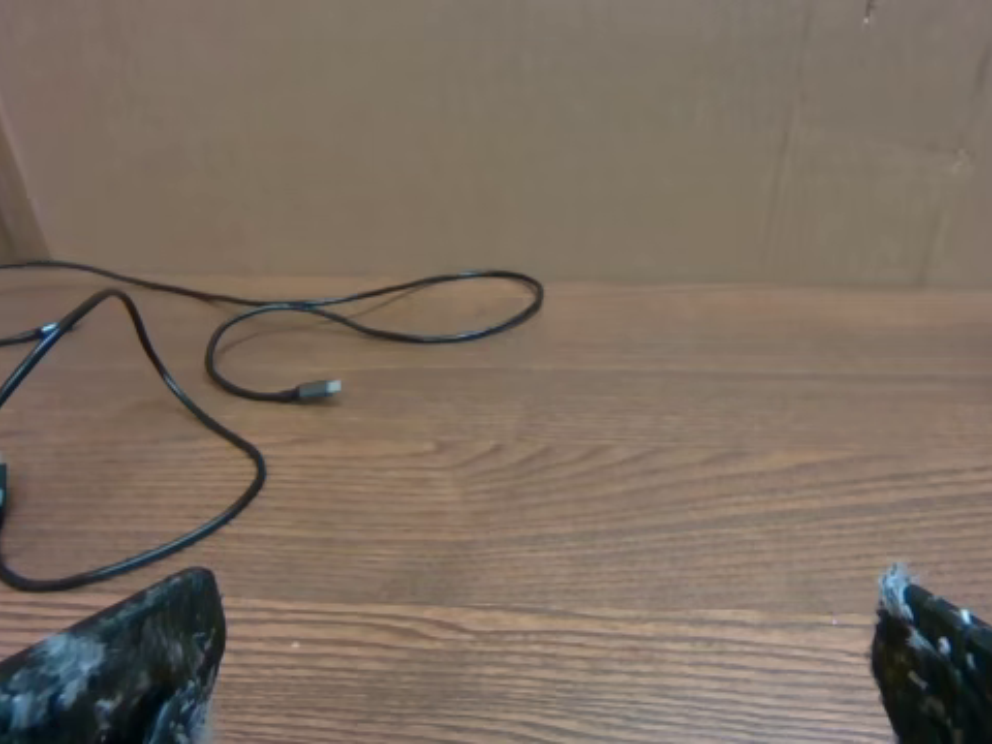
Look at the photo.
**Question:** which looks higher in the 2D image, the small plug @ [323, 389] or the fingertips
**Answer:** the small plug @ [323, 389]

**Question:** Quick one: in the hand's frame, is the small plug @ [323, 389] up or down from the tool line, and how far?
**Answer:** down: 12.8 centimeters

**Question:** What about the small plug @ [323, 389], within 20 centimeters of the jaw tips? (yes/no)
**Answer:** no

